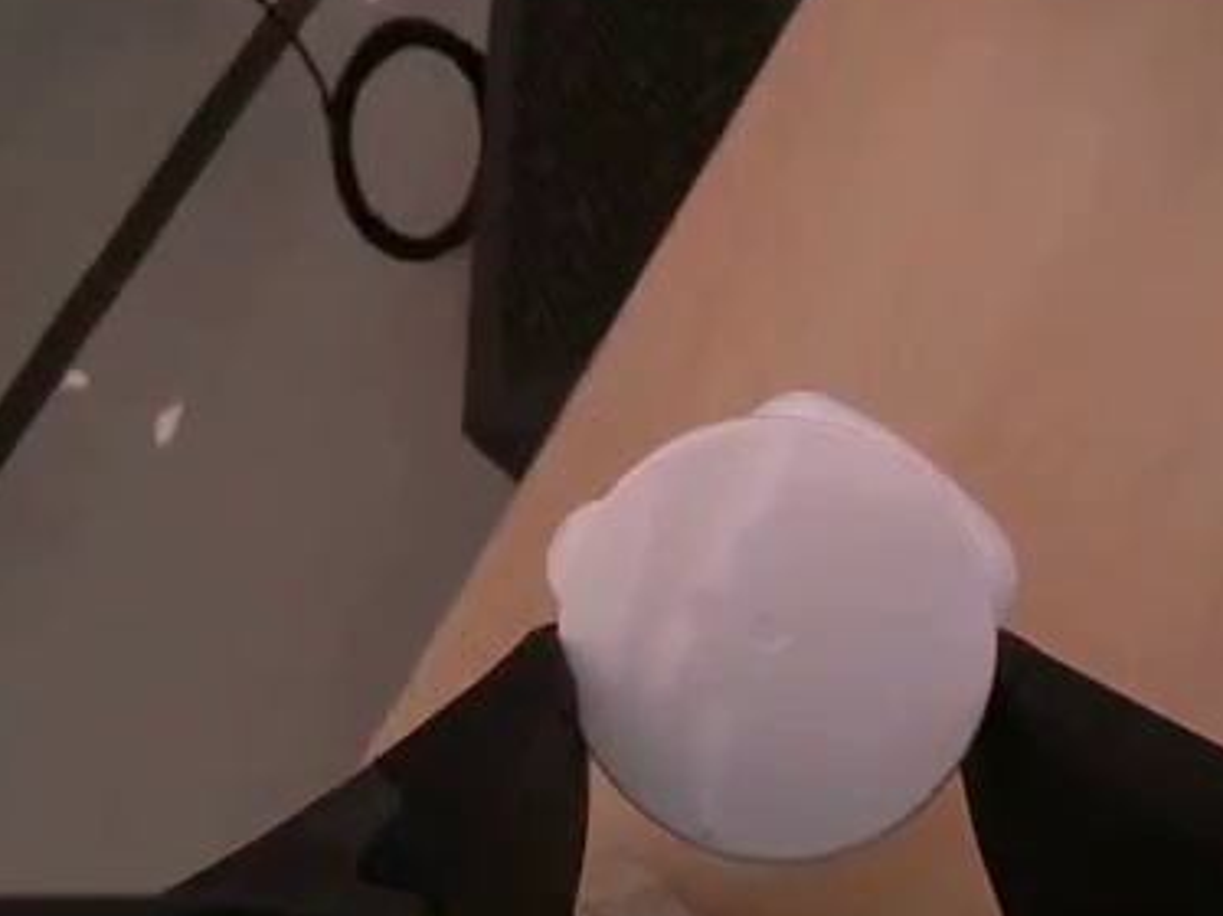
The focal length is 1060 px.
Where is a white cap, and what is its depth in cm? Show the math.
Pixel: (783, 574)
Edge pixels: (620, 787), (937, 470)
Size in the image = √((937 − 620)² + (787 − 470)²) = 448 px
Physical size ≈ 4.1 cm
Depth = focal length × physical size ÷ size in the image = 1060 × 4.1 ÷ 448 = 9.7 cm
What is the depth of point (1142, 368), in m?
0.219
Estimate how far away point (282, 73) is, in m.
1.652
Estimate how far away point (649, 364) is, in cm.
23.9
